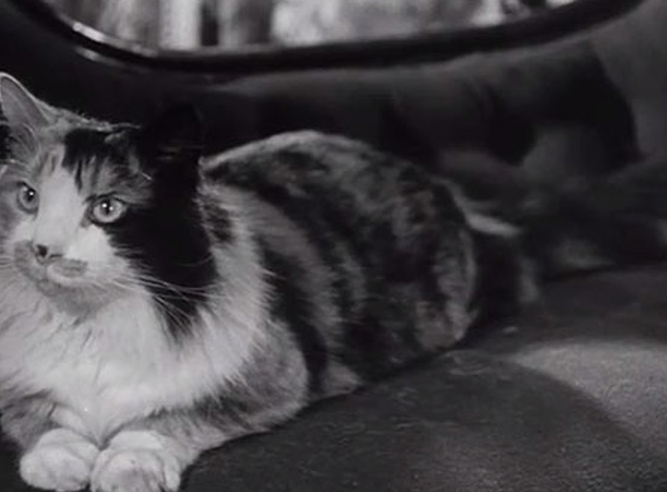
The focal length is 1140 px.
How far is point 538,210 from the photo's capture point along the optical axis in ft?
4.94

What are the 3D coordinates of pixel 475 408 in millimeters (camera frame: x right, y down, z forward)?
(124, 141, 1000)

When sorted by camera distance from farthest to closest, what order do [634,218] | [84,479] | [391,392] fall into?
[634,218] > [391,392] > [84,479]

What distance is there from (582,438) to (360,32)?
223cm

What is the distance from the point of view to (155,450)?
881 millimetres

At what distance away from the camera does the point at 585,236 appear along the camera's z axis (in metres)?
1.53

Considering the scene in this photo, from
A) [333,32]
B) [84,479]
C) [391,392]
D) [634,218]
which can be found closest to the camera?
[84,479]

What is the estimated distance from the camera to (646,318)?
1.27m

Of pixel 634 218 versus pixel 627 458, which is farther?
pixel 634 218

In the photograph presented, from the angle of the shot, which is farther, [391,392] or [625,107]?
[625,107]

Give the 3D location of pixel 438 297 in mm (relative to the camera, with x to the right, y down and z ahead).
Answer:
(116, 57, 1274)

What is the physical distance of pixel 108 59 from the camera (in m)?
1.28

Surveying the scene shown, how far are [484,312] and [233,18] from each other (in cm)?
181

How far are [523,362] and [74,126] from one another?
0.49 m

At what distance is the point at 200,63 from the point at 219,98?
11 cm

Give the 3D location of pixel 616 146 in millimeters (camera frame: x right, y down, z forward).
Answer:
(409, -144, 1661)

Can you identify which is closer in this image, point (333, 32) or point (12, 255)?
point (12, 255)

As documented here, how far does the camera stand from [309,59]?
5.07 ft

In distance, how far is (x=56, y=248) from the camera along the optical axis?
0.85 metres

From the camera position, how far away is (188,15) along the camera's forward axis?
2.97 m

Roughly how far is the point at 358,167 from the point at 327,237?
144mm

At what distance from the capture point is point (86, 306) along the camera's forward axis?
0.90m

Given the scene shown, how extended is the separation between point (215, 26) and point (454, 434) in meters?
2.20
